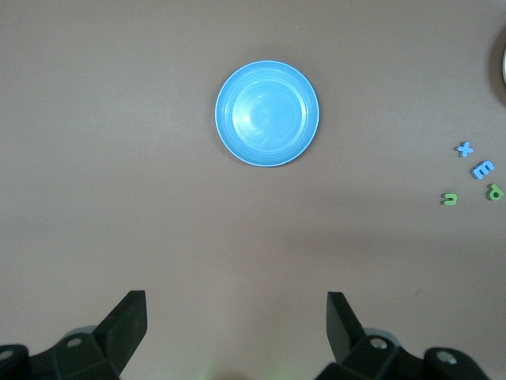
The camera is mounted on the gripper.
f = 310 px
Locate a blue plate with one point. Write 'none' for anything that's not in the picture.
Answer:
[267, 113]
